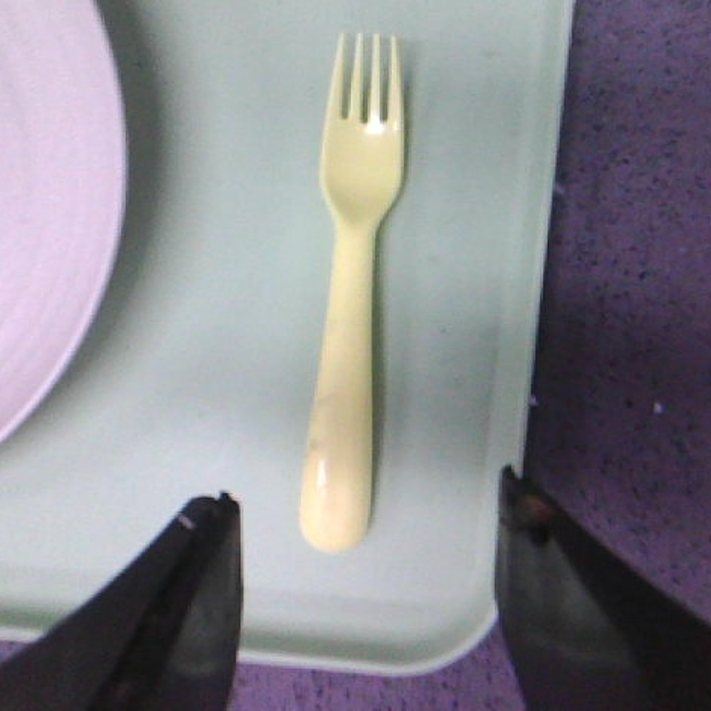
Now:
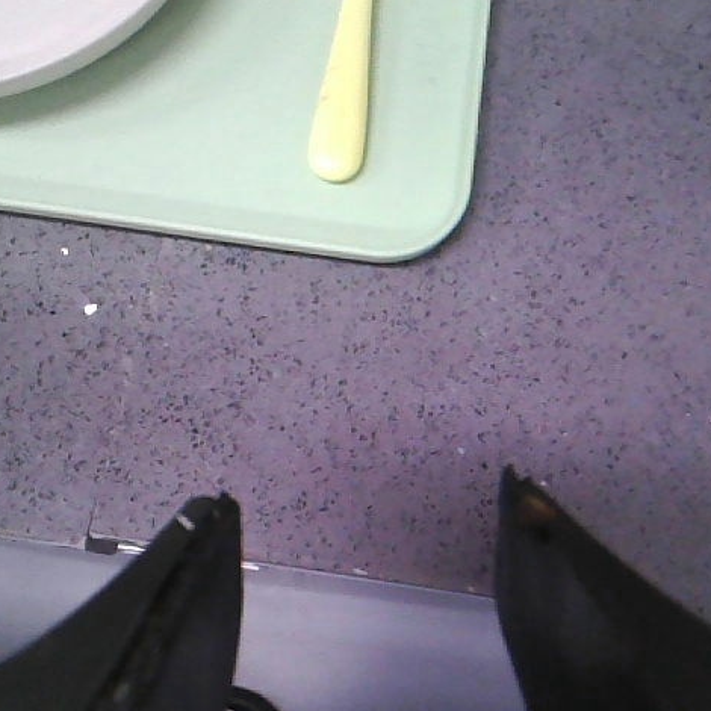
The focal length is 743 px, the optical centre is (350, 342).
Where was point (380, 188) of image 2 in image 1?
[394, 551]
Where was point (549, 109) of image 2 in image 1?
[615, 418]
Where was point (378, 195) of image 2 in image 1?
[393, 562]
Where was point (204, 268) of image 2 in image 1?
hidden
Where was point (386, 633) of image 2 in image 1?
out of view
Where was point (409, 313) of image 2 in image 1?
out of view
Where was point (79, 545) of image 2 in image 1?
out of view
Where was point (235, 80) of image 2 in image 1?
[196, 398]
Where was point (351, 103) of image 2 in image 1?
[353, 434]
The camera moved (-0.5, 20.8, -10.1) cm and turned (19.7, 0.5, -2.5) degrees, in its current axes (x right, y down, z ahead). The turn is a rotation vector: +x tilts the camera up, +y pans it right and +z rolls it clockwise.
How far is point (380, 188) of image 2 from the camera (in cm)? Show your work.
Match in image 1: (394, 551)
Lens distortion: small
Without the rotation = (394, 551) rotated by (-19.7, -0.5, 2.5) degrees = (378, 872)
Disparity in y = 872 - 188 = 684 px
Pixels from centre = 872 - 342 = 530 px
Depth = (focal length · move down - pixels from centre · move ahead) / disparity = (743 · 20.8 - 530 · (-10.1)) / 684 = (15454.4 - (-5353)) / 684 = 20807.4 / 684 = 30.4 cm
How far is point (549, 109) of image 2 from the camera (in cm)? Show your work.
Match in image 1: (615, 418)
Lens distortion: small
Without the rotation = (615, 418) rotated by (-19.7, -0.5, 2.5) degrees = (625, 709)
Disparity in y = 709 - 109 = 600 px
Pixels from centre = 709 - 342 = 367 px
Depth = (focal length · move down - pixels from centre · move ahead) / disparity = (743 · 20.8 - 367 · (-10.1)) / 600 = (15454.4 - (-3706.7)) / 600 = 19161.1 / 600 = 31.9 cm
